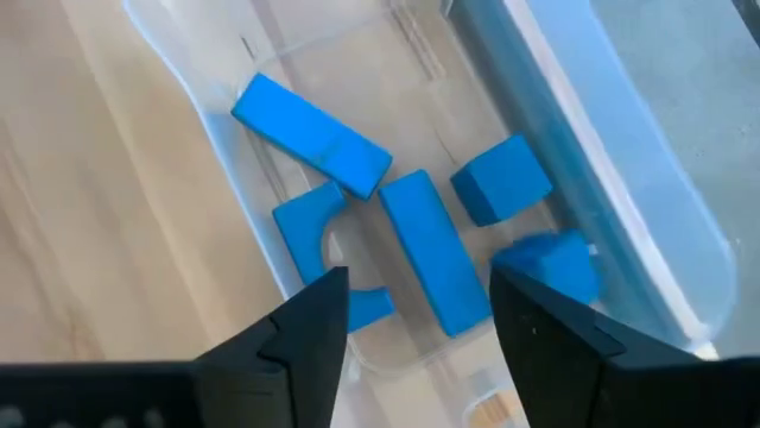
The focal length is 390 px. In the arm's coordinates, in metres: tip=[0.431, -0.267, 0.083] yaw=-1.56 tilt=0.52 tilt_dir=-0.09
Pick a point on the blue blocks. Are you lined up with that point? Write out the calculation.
Blue blocks: pixel (423, 249)
Where the gripper would land: (398, 279)
Offset right in the image ≈ 0.010 m
Offset up in the image ≈ 0.014 m
Image right, in the arm's axes = (cos(yaw), sin(yaw)) = (cos(-1.56), sin(-1.56)) = (0.011, -1.000)
Image up, in the arm's axes = (-sin(yaw), cos(yaw)) = (1.000, 0.011)
Move = offset right × image right + offset up × image up = 0.010 × (0.011, -1.000) + 0.014 × (1.000, 0.011) = (0.014, -0.010) m
Goal = tip + move = (0.431, -0.267) + (0.014, -0.010) = (0.445, -0.277) m
Length of the move = √(0.014² + (-0.010)²) = 0.017 m
Lined up (within 0.02 m)? 0.017 < 0.02, so yes
